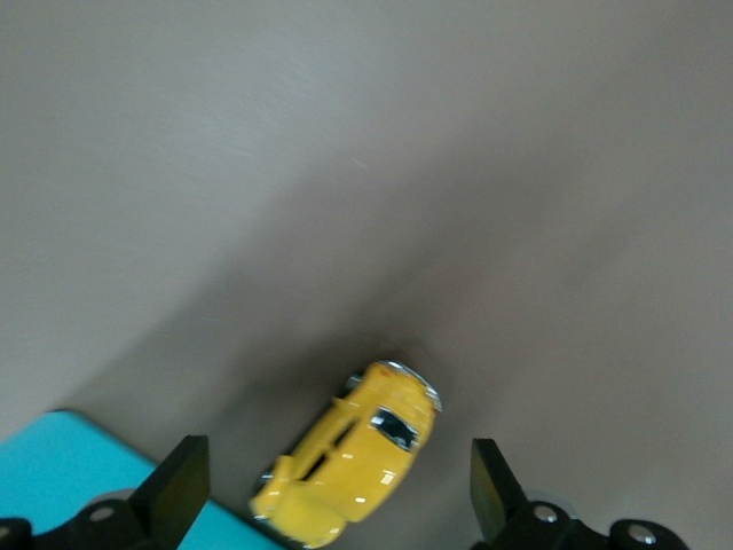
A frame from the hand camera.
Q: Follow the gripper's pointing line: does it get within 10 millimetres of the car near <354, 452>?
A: no
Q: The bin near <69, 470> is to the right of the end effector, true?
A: no
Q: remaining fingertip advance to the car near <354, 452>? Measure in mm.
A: 43 millimetres
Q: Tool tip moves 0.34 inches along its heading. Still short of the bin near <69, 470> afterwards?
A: yes
